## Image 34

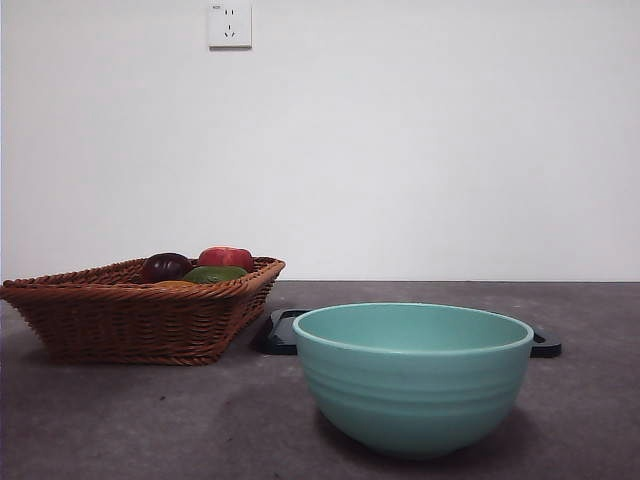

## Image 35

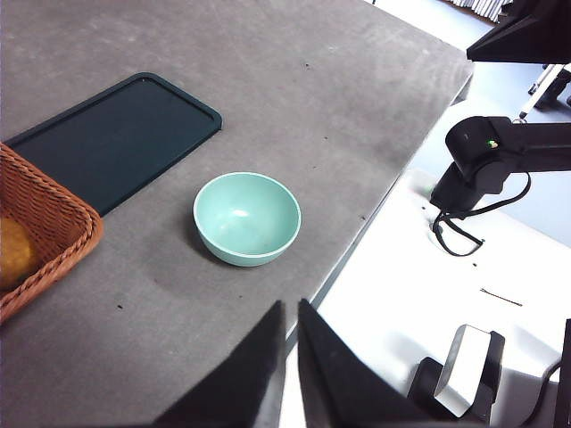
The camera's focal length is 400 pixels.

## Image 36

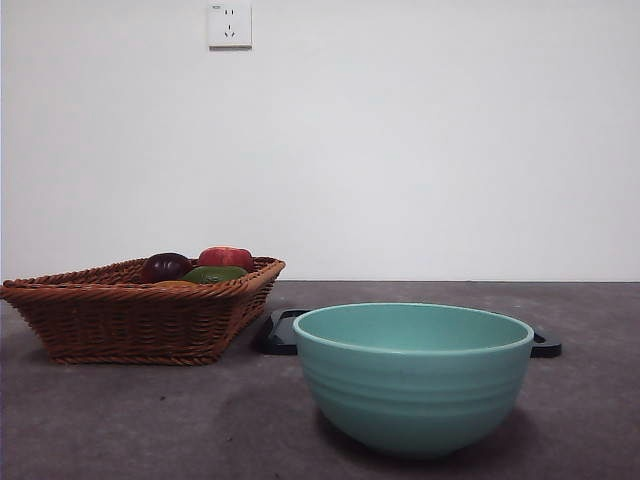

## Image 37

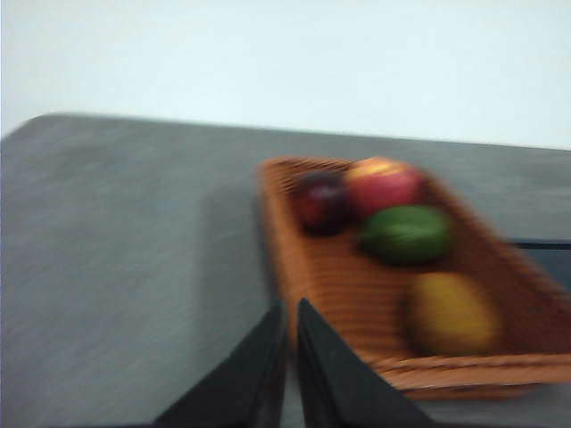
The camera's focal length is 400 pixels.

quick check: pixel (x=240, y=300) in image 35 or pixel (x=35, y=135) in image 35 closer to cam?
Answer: pixel (x=240, y=300) in image 35
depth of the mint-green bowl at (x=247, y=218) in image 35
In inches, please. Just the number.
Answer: 20
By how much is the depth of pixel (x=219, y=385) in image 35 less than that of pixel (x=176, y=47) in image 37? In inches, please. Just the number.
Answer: 22
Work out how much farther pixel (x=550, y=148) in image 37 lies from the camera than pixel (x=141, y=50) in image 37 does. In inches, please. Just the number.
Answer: 8
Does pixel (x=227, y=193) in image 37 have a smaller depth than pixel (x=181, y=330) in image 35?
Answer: No.
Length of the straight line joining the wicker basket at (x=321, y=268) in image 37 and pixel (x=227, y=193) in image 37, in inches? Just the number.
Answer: 7
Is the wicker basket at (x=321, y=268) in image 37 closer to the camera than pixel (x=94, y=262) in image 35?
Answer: Yes.
